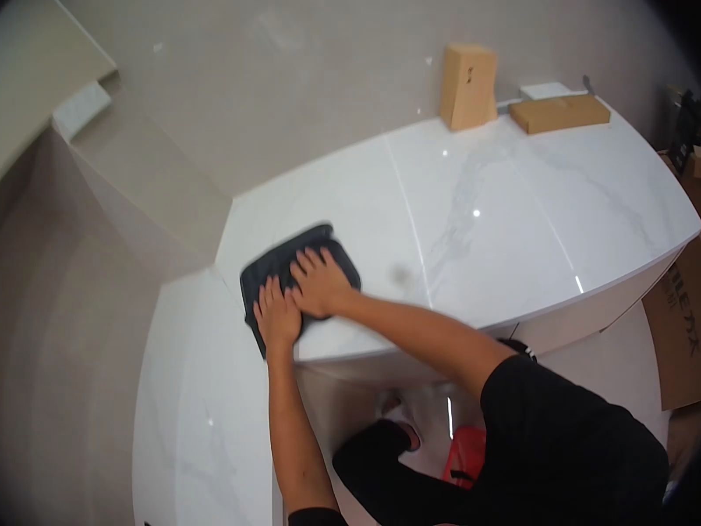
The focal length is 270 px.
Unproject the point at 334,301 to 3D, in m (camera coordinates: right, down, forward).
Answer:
(-0.025, 0.063, 0.442)

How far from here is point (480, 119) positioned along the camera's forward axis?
574 mm

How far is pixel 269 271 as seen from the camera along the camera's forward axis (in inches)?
23.60

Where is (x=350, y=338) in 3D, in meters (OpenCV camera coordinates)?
(0.001, 0.128, 0.447)

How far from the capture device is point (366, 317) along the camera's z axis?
0.396m

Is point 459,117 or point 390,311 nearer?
point 390,311

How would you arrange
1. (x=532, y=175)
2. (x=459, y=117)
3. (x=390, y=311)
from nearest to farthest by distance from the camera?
(x=390, y=311), (x=532, y=175), (x=459, y=117)

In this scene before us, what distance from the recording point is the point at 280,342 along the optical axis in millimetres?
436

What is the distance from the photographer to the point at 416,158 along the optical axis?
0.616m

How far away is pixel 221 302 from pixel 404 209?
0.489m

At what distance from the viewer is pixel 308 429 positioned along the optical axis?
1.167 ft

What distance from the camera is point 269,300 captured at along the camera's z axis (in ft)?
1.757

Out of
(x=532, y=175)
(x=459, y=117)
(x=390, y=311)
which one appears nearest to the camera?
(x=390, y=311)

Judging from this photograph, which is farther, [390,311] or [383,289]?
[383,289]

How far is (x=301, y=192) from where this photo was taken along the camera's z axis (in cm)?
72.9

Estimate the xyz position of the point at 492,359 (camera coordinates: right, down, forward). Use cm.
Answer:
(15.6, 10.3, 25.0)

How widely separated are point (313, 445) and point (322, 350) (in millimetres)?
168

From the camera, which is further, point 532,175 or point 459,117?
point 459,117

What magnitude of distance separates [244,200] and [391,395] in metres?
0.954

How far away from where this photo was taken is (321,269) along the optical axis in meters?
0.526

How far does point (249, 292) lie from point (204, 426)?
1.101 feet

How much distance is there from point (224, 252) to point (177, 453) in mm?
574

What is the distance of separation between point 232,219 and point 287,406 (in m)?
0.631
